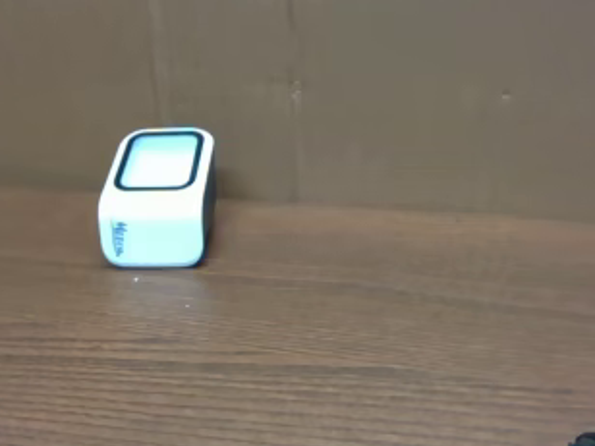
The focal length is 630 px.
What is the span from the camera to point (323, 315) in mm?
460

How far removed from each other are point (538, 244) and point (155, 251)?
32.9cm

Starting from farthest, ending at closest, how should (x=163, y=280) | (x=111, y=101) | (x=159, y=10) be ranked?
(x=111, y=101), (x=159, y=10), (x=163, y=280)

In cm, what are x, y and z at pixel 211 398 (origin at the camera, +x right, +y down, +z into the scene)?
(-5.3, 10.8, 38.1)

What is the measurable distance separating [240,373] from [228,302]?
0.088 meters

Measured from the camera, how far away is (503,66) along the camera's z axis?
553 mm

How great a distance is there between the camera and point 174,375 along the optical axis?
401 mm

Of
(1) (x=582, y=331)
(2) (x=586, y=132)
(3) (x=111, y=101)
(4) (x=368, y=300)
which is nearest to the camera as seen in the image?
(1) (x=582, y=331)

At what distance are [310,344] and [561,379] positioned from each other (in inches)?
6.24

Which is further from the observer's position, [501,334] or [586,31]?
[586,31]

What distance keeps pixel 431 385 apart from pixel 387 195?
0.270m

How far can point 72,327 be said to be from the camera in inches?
17.80

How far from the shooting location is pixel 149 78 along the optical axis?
638mm

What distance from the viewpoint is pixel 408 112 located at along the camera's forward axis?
58.9cm

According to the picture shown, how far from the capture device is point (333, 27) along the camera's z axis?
0.574m

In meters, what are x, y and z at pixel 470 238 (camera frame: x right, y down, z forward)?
(0.153, 0.014, 0.565)

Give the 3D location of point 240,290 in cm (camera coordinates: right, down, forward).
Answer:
(-4.6, 5.4, 49.5)

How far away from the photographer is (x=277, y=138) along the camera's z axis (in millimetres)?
631

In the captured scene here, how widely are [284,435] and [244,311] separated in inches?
5.15

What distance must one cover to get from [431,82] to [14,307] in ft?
1.327

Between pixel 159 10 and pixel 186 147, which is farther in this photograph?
pixel 159 10

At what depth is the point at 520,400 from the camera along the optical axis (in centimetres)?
37.3

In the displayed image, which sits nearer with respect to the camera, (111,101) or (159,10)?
(159,10)
